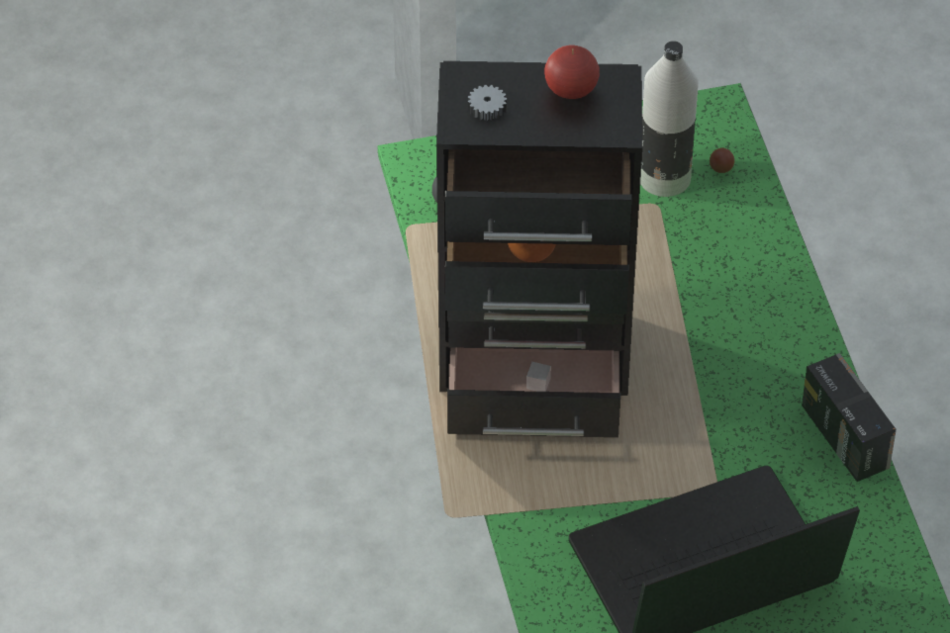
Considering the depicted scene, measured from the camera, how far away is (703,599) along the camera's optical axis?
474.7cm

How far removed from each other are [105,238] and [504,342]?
1.815 meters

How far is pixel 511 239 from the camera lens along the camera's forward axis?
465.2 centimetres

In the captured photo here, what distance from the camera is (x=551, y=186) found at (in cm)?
478.2

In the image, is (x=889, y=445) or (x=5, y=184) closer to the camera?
(x=889, y=445)

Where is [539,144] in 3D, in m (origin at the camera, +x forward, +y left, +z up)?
(4.685, -0.094, 0.250)

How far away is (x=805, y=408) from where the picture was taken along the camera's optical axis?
16.749ft

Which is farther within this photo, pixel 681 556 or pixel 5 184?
pixel 5 184

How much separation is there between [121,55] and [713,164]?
1924 mm

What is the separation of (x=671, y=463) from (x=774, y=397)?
0.707ft

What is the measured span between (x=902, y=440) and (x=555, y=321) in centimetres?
153.1

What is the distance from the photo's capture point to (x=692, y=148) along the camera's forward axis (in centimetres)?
535.1

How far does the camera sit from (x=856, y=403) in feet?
16.367

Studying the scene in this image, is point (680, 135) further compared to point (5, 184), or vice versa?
point (5, 184)

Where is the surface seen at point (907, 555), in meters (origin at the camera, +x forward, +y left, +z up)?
(4.927, -0.664, -0.366)

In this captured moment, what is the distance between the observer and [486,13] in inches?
275.45

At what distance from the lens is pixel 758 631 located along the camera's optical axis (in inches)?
190.43
